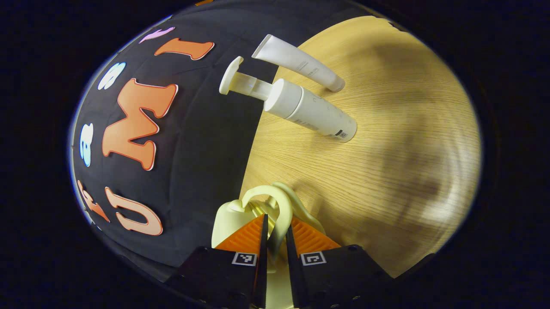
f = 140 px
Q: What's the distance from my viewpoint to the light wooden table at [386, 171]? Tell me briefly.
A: Somewhere near 11.1 centimeters.
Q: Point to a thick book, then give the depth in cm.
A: This image doesn't seem to have a thick book in it.
